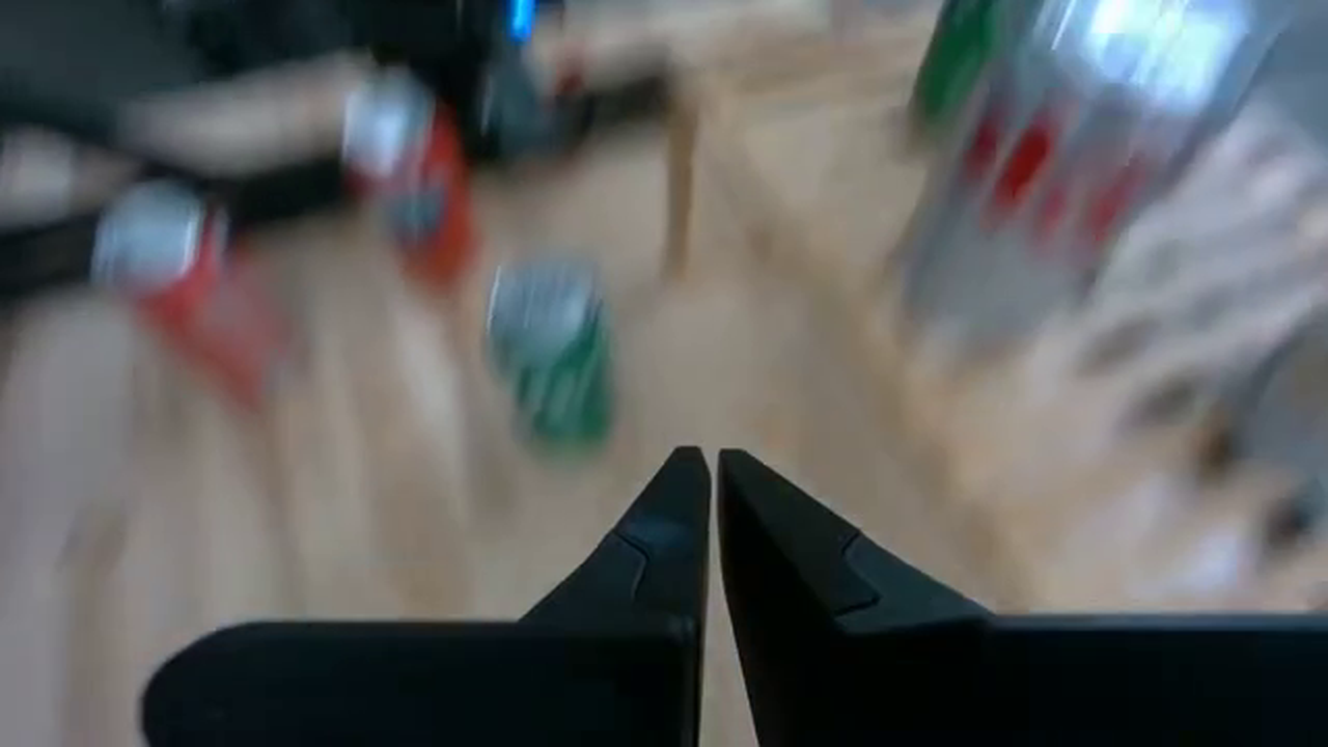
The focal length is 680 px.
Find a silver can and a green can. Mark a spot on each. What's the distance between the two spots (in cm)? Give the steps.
Silver can: pixel (1117, 81), depth ≈ 16.3 cm
Green can: pixel (546, 299), depth ≈ 33.2 cm
Gap across the image ≈ 17.1 cm
Depth gap = 33.2 - 16.3 = 16.9 cm
Total distance = √(gap across the image² + depth gap²) = √(17.1² + 16.9²) = 24.0 cm
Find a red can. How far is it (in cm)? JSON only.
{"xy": [162, 241], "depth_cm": 35.1}
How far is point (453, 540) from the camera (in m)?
0.392
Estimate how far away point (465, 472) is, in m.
0.415
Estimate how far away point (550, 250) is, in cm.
50.9
